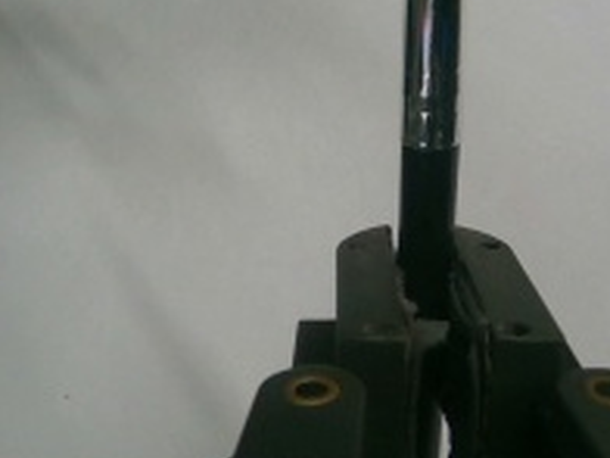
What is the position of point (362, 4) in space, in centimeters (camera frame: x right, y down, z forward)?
(2.7, -10.2, 31.1)

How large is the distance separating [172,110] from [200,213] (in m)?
0.056

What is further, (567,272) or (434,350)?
(567,272)

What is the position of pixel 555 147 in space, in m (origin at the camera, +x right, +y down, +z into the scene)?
(0.095, -0.031, 0.251)

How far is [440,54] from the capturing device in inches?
3.43

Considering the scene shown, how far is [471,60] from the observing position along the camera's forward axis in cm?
28.2

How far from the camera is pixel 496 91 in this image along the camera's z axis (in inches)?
10.65

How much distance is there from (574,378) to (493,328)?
0.010m

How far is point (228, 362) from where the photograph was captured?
21.3 centimetres

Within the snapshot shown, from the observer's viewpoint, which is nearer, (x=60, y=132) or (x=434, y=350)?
(x=434, y=350)

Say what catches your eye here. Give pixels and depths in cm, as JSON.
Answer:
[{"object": "pen", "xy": [431, 70], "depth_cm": 8.8}]

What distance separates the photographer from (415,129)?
9.0cm

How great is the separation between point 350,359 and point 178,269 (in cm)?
16.5

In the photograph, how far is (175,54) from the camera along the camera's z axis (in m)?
0.302

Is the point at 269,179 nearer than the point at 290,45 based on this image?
Yes

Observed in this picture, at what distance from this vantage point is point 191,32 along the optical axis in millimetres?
309

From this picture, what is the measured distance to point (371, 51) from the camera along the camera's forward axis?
0.292 m

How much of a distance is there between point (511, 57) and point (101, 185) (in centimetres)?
17.4
